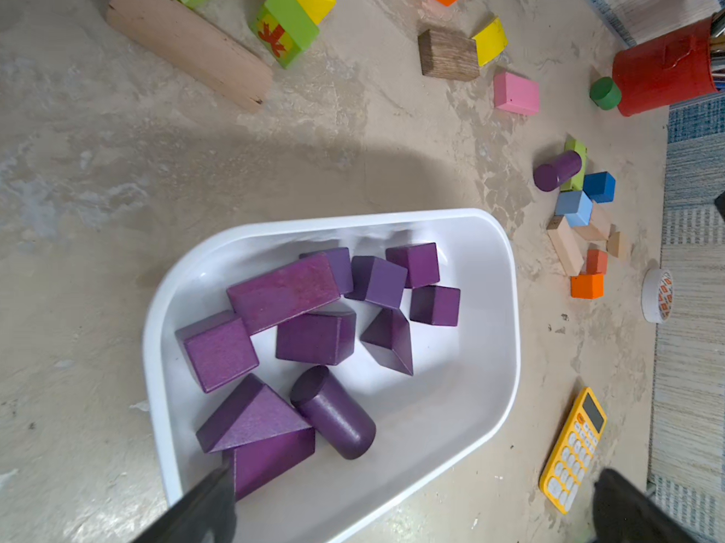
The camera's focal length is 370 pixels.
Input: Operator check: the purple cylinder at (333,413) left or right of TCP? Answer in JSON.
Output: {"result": "left"}
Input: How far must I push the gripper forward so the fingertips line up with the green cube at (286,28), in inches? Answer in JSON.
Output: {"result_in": 7.3}
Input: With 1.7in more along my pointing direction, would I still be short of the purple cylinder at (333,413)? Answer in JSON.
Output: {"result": true}
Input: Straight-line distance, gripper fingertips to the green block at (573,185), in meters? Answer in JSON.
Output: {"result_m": 0.417}
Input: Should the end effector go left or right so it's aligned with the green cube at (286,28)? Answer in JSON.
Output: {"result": "left"}
